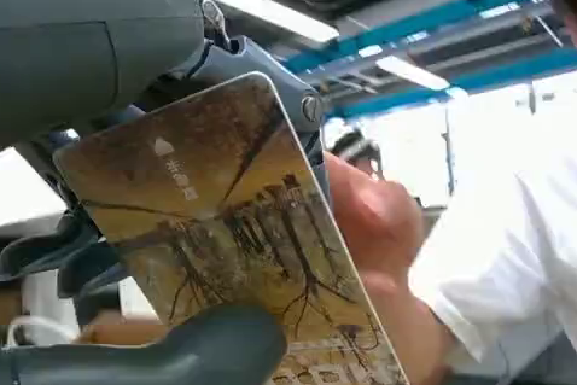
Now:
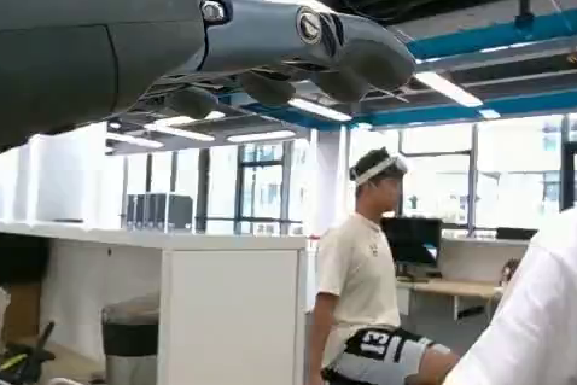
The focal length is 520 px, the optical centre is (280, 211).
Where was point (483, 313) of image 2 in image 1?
hidden
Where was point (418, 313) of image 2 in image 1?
hidden
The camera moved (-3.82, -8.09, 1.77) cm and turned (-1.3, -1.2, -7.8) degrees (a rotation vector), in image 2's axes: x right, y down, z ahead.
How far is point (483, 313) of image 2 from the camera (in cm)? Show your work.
In image 1: hidden, so can't triangulate
Depth ~ 225.7 cm
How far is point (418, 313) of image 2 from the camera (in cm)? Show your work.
In image 1: hidden, so can't triangulate
Depth ~ 248.7 cm
